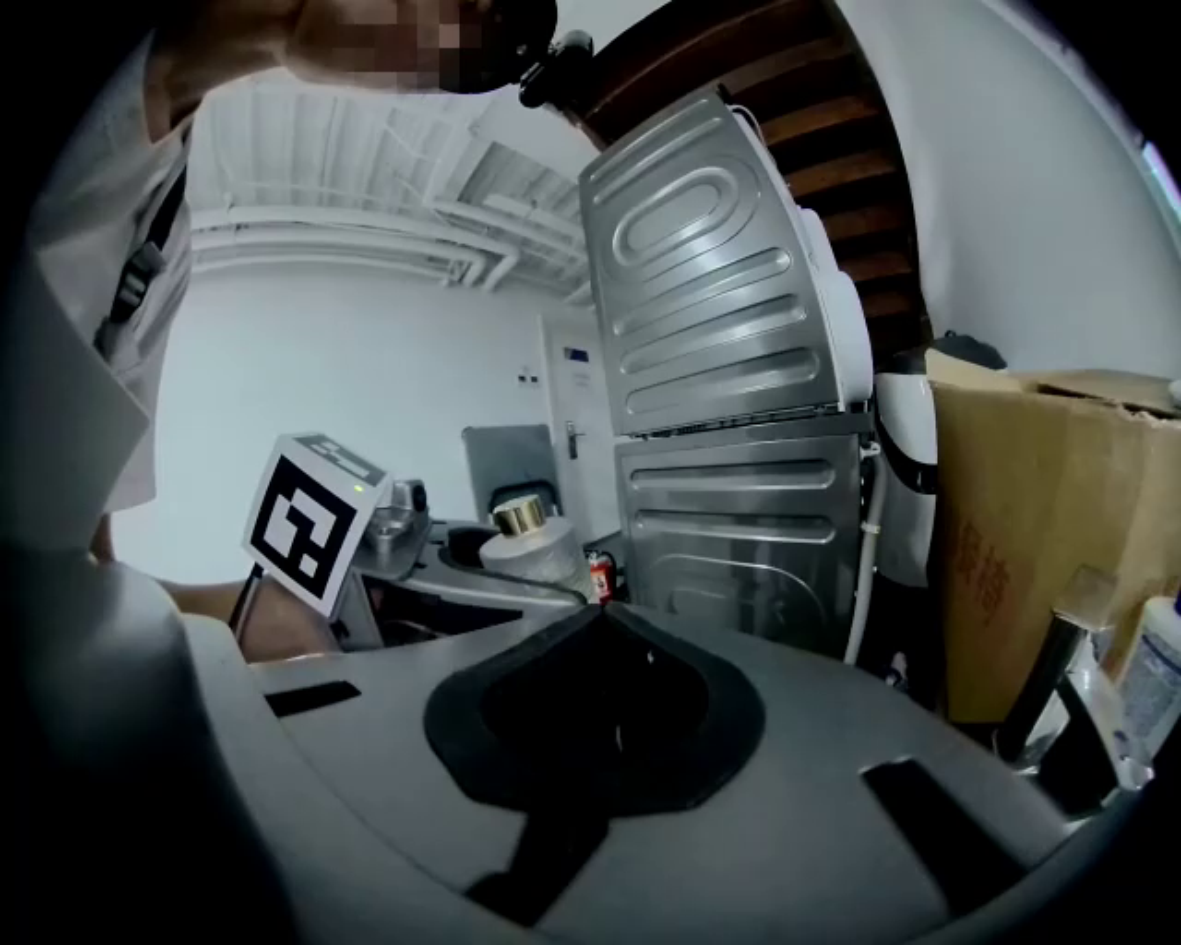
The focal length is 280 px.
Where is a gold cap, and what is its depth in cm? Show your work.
Pixel: (519, 517)
Endpoints: (497, 524), (541, 509)
Apparent size = √((541 - 497)² + (524 - 509)²) = 46 px
Physical size ≈ 2.9 cm
Depth = focal length · physical size / apparent size = 280 · 2.9 / 46 = 17.7 cm
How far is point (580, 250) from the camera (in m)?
1.669
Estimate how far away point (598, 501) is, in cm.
254.5
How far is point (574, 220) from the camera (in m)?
1.609
